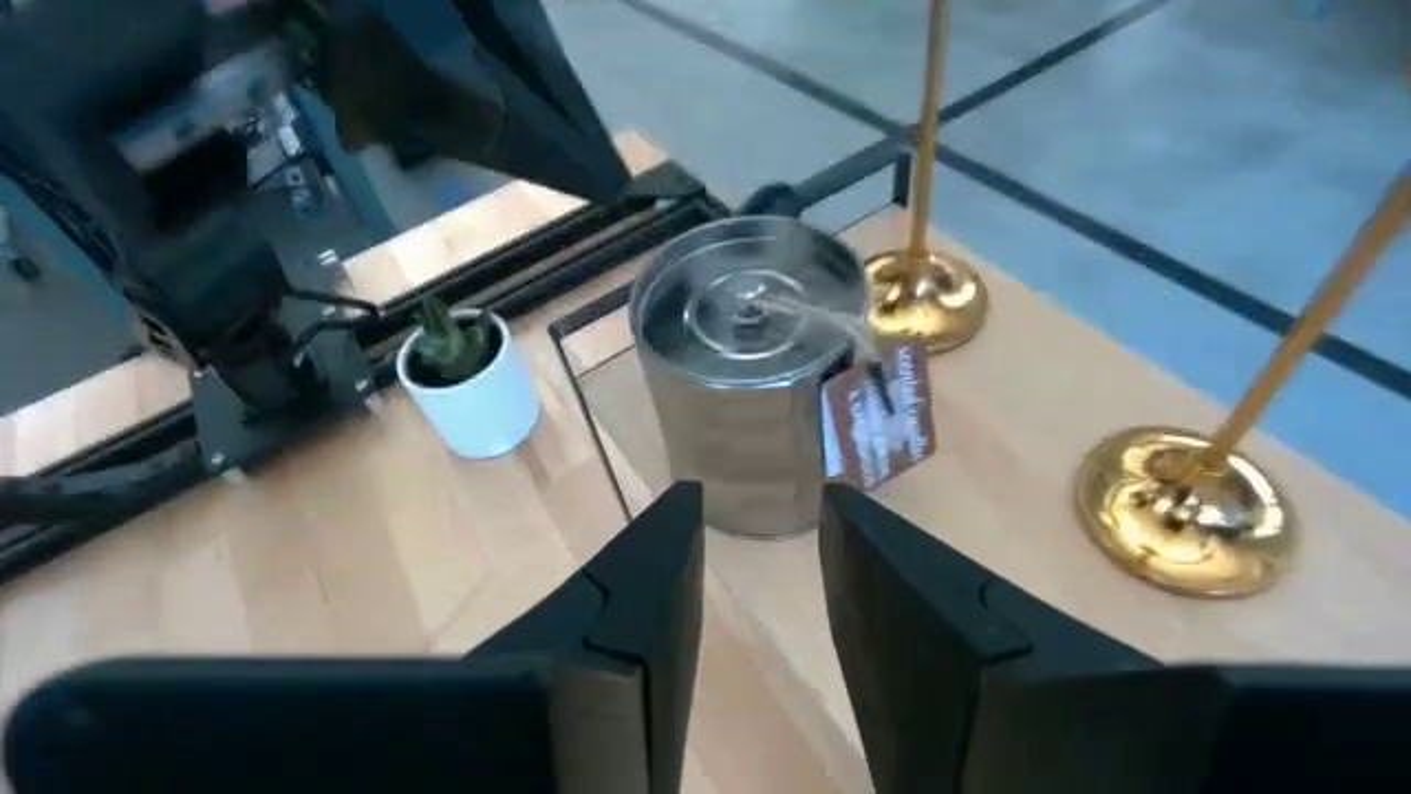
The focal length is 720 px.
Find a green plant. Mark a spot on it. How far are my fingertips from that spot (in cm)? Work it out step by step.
Where the fingertips would meet: pixel (772, 514), depth: about 10.9 cm
Green plant: pixel (457, 342), depth: about 46.4 cm
Forward = object depth - fingertip depth = 46.4 - 10.9 = 35.5 cm
Right of the fingertips: about -17.0 cm
Down from the fingertips: about -5.1 cm
Straight-line distance = sqrt(forward^2 + right^2 + down^2) = sqrt(35.5^2 + (-17.0)^2 + (-5.1)^2) = 39.7 cm
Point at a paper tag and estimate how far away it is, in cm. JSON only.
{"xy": [878, 442], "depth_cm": 22.7}
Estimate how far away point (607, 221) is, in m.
0.639
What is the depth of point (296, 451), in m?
0.527
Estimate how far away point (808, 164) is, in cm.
215.4
